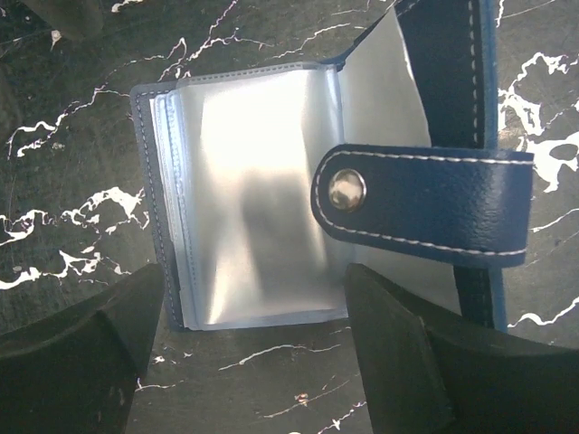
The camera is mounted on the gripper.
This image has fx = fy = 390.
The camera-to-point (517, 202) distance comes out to 7.5 centimeters.
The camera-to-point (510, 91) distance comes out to 15.4 centimeters.
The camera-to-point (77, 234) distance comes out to 16.6 centimeters.
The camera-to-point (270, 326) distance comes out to 16.8 centimeters.
